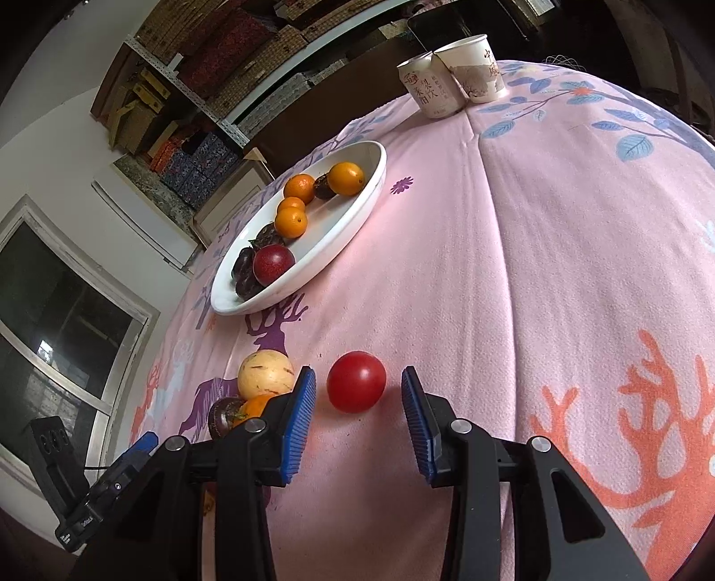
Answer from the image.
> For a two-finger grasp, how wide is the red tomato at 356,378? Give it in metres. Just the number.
0.027
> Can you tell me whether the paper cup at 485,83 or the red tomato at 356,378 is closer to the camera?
red tomato
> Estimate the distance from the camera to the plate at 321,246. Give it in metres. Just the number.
0.189
